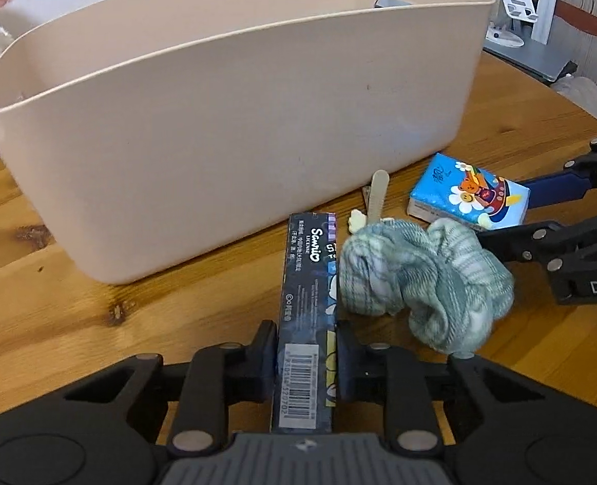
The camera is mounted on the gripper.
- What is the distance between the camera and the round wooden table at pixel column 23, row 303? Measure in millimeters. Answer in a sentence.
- From where the picture was taken, the round wooden table at pixel column 23, row 303 is about 186 mm away.
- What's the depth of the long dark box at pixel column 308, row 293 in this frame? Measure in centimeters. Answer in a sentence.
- Seen from the camera, the long dark box at pixel column 308, row 293 lies at a depth of 13.4 cm.
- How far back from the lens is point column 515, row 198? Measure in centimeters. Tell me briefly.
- The depth of point column 515, row 198 is 19.5 cm.
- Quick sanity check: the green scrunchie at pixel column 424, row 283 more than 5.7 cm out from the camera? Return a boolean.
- true
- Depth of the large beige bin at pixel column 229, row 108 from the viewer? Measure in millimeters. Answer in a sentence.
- From the viewpoint of this photo, the large beige bin at pixel column 229, row 108 is 137 mm away.
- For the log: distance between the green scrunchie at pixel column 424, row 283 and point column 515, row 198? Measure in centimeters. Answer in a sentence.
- The real-world distance between the green scrunchie at pixel column 424, row 283 and point column 515, row 198 is approximately 11.2 cm.
